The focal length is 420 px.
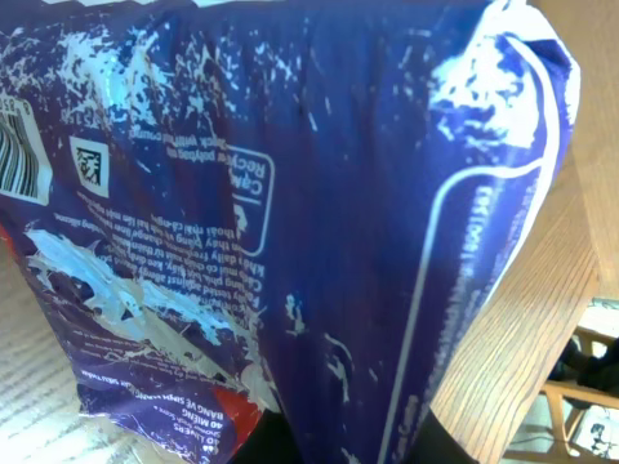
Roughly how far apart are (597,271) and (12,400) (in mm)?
618

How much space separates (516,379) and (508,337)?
0.05 metres

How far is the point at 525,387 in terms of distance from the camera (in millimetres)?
410

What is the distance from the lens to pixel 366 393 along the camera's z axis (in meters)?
0.06

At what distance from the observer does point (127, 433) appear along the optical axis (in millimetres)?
197

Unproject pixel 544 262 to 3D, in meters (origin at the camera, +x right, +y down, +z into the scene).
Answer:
(0.260, 0.034, 0.444)

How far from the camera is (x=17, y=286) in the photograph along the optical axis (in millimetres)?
174

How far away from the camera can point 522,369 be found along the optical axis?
1.347 feet

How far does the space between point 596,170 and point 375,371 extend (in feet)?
1.81

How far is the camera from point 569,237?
485mm

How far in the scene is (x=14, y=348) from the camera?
0.17 m

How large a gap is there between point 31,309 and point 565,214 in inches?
20.45

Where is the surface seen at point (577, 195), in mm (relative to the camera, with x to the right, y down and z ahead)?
(335, -46, 500)

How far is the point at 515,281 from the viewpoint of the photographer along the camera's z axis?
1.329ft

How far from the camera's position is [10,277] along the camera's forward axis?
0.17 meters

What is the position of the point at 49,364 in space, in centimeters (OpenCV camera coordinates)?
(-10.8, 5.5, 18.0)
